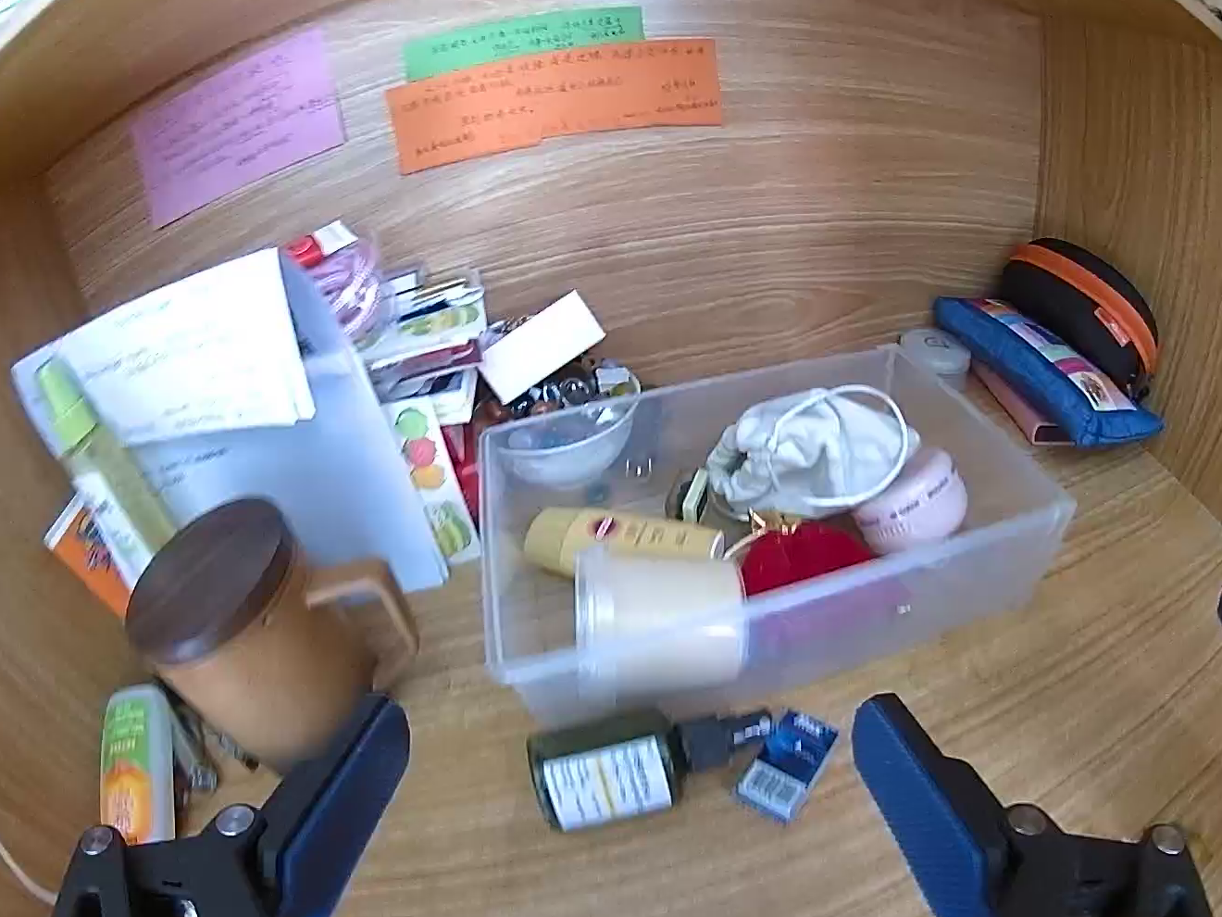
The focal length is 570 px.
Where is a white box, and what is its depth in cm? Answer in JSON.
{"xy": [541, 347], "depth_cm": 31.0}
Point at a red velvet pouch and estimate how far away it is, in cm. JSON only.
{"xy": [804, 556], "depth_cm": 26.8}
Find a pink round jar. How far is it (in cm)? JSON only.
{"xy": [916, 505], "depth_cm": 24.5}
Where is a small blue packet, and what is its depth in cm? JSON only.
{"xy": [786, 764], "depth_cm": 21.6}
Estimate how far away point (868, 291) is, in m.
0.406
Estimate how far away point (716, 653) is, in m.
0.206
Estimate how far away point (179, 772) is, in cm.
21.8
